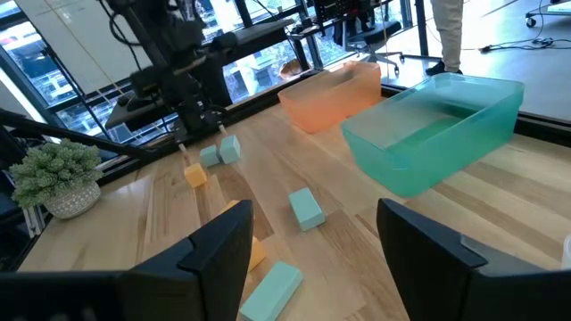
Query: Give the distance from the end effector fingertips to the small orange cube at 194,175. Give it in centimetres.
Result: Roughly 44.7 cm.
